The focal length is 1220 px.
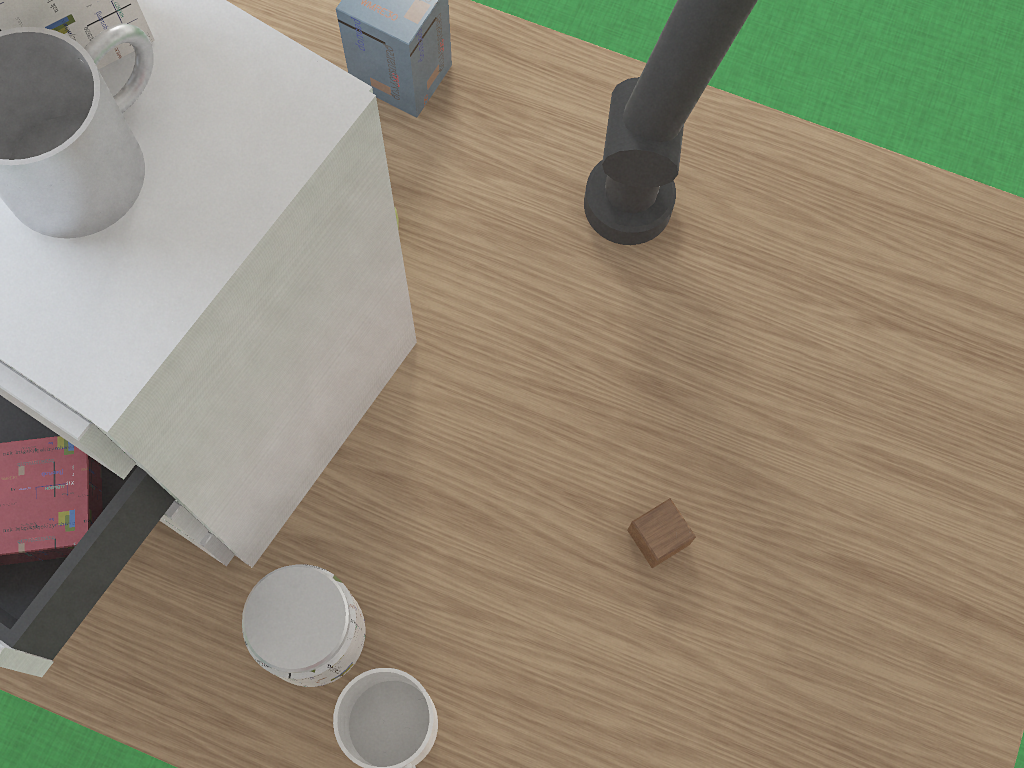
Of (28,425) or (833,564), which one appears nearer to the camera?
(28,425)

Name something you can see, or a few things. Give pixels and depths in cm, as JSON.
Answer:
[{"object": "box", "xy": [397, 48], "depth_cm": 108.2}, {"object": "mug", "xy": [52, 113], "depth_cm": 69.9}]

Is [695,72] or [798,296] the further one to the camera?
[798,296]

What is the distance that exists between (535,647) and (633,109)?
44.9 centimetres

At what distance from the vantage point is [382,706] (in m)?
1.00

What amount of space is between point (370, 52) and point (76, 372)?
1.812 feet

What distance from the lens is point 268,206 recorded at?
69.2cm

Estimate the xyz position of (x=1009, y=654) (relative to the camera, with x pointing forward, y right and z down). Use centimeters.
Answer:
(103.0, 41.9, 22.8)

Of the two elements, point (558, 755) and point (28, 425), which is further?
point (558, 755)

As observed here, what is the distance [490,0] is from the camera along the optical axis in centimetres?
230.2

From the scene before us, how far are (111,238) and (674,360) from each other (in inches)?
22.29

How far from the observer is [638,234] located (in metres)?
1.12

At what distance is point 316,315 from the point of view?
0.83m

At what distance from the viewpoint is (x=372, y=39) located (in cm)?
109.1

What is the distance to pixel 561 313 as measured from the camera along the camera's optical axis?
112.1 centimetres

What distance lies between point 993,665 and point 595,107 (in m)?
0.62

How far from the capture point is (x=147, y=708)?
1005mm

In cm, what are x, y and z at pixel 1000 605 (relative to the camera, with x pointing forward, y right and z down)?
(104.3, 41.6, 18.9)
